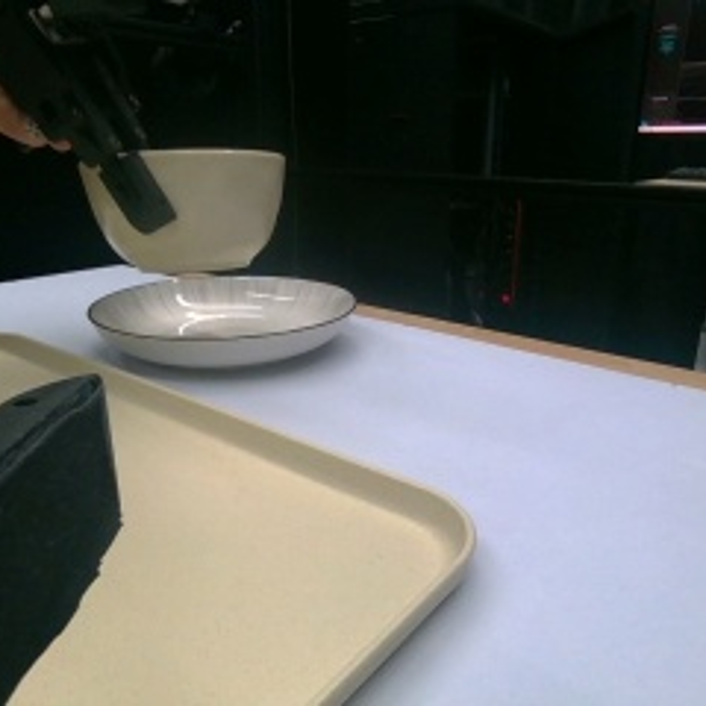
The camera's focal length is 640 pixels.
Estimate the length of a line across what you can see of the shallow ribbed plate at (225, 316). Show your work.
True span ≈ 16.8 cm
Edges: (89, 320), (348, 320)
Span in the image = 348 - 89 = 259 px
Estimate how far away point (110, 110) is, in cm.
33.6
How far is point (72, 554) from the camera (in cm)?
7.9
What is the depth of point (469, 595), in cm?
20.6
